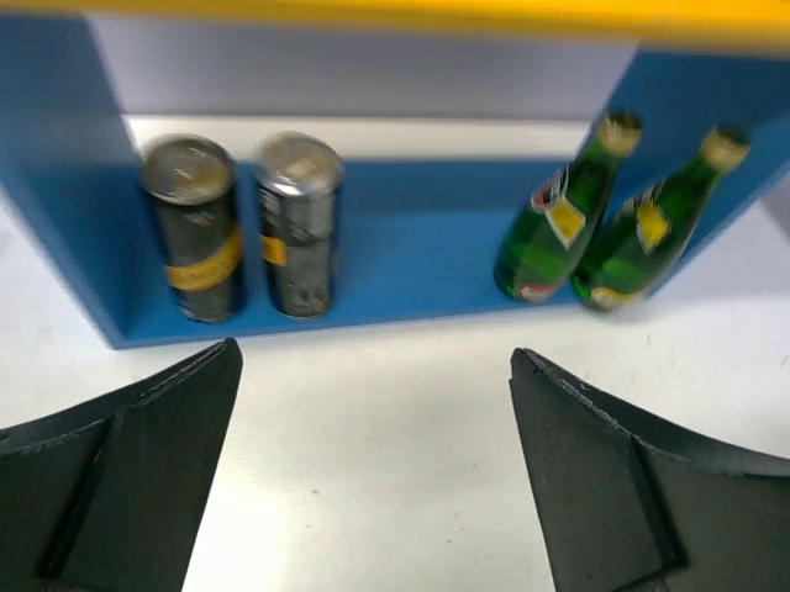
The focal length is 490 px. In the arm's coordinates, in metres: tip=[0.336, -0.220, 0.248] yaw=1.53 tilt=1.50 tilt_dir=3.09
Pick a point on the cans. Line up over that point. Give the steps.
Cans: pixel (194, 230)
Where the gripper would land: (324, 512)
Gap right in the image ≈ -0.098 m
Gap up in the image ≈ 0.127 m
Image right, in the arm's axes = (cos(yaw), sin(yaw)) = (cos(1.53), sin(1.53)) = (0.041, 0.999)
Image up, in the arm's axes = (-sin(yaw), cos(yaw)) = (-0.999, 0.041)
Move = gap right × image right + gap up × image up = -0.098 × (0.041, 0.999) + 0.127 × (-0.999, 0.041) = (-0.131, -0.093) m
Target = tip + move = (0.336, -0.220) + (-0.131, -0.093) = (0.205, -0.313) m
Length of the move = √((-0.131)² + (-0.093)²) = 0.161 m
Lined up before moving (within 0.02 m)? 0.161 ≥ 0.02, so no
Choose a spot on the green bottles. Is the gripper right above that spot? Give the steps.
Green bottles: pixel (549, 230)
Where the gripper would land: (324, 512)
Gap right in the image ≈ 0.149 m
Gap up in the image ≈ 0.189 m
Image right, in the arm's axes = (cos(yaw), sin(yaw)) = (cos(1.53), sin(1.53)) = (0.041, 0.999)
Image up, in the arm's axes = (-sin(yaw), cos(yaw)) = (-0.999, 0.041)
Move = gap right × image right + gap up × image up = 0.149 × (0.041, 0.999) + 0.189 × (-0.999, 0.041) = (-0.183, 0.157) m
Target = tip + move = (0.336, -0.220) + (-0.183, 0.157) = (0.153, -0.063) m
Length of the move = √((-0.183)² + 0.157²) = 0.241 m
Lined up (within 0.02 m)? 0.241 ≥ 0.02, so no
